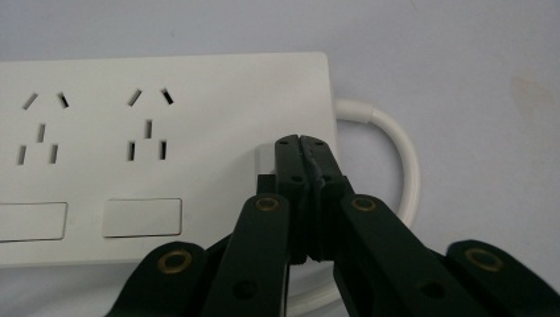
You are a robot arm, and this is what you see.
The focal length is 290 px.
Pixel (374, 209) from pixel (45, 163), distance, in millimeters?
125 mm
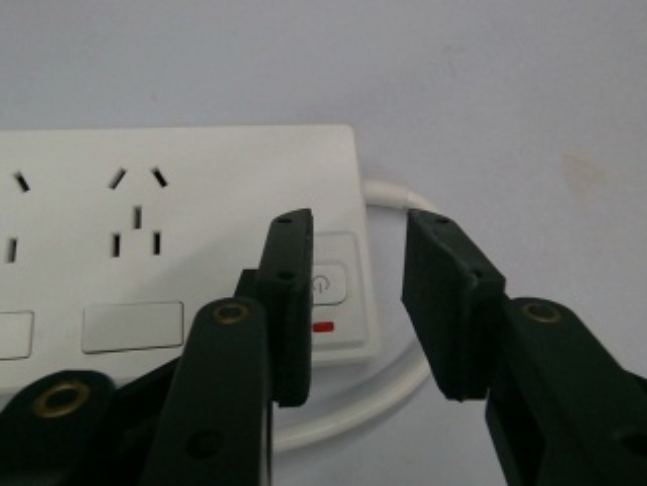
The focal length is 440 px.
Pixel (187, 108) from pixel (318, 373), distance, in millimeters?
120 mm
